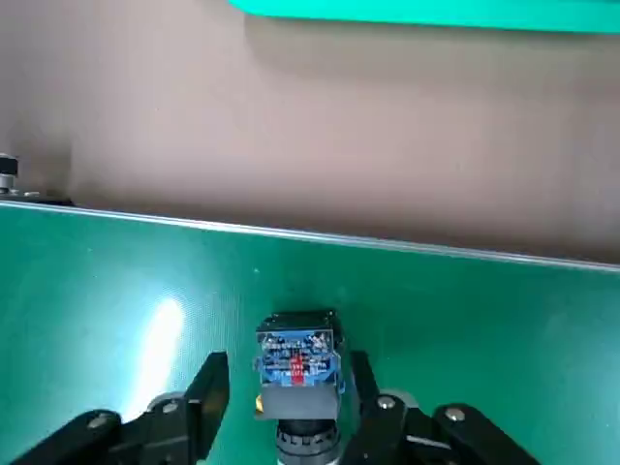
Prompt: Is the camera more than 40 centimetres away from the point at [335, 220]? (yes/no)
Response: No.

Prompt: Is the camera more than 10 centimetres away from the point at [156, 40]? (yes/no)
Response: Yes.

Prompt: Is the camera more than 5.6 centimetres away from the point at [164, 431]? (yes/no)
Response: Yes.

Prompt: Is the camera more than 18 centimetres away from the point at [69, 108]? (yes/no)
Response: Yes.

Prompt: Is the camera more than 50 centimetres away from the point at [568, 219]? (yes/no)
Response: No.

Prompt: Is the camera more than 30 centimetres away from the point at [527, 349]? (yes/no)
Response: No.

